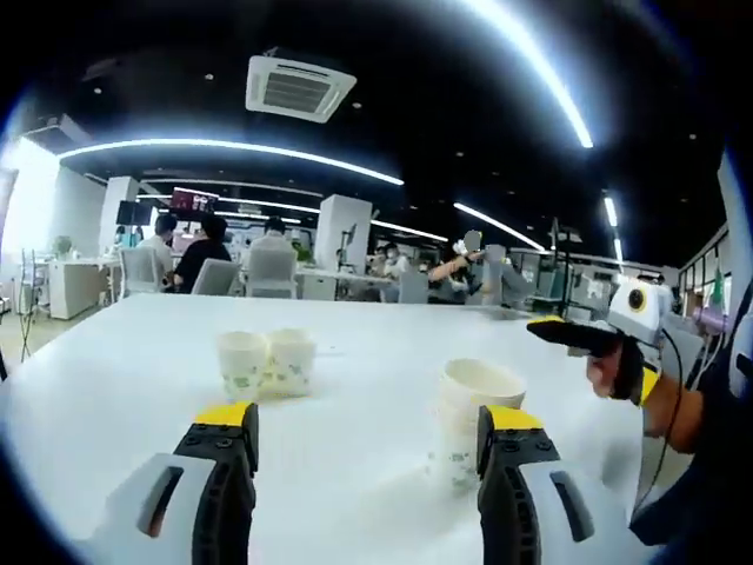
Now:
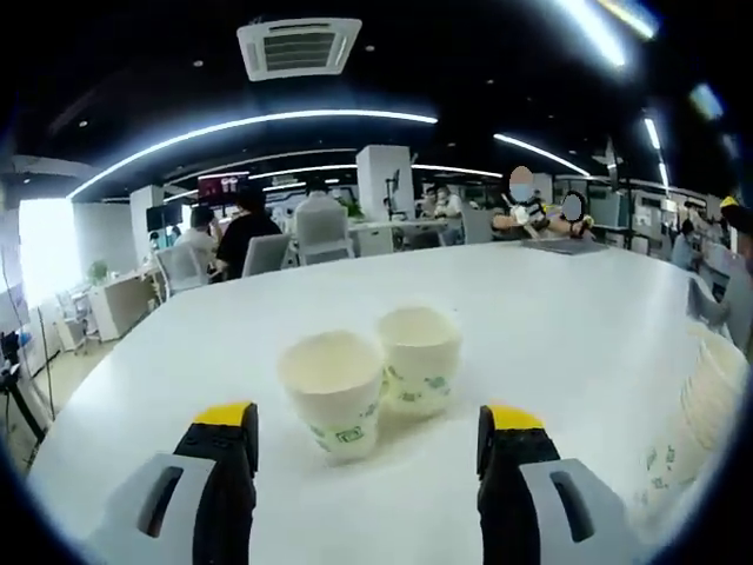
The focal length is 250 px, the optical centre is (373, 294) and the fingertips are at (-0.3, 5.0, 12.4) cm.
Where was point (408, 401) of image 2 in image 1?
[278, 380]
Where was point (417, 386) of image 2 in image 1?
[284, 369]
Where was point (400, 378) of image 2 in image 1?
[276, 363]
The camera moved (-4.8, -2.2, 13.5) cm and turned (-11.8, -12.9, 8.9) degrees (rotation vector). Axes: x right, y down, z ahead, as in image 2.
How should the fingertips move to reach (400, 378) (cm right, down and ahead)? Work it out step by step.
In image 1: (276, 363)
Lens distortion: too large to triangulate
Estimated depth ≈ 19.3 cm
Right of the camera ≈ 2.2 cm
Down from the camera ≈ 6.8 cm
From the fingertips = (right, down, depth) - fingertips = (2.2, 6.8, 19.3) - (-0.3, 5.0, 12.4) = (2.5, 1.8, 6.9) cm
Between the fingers? no
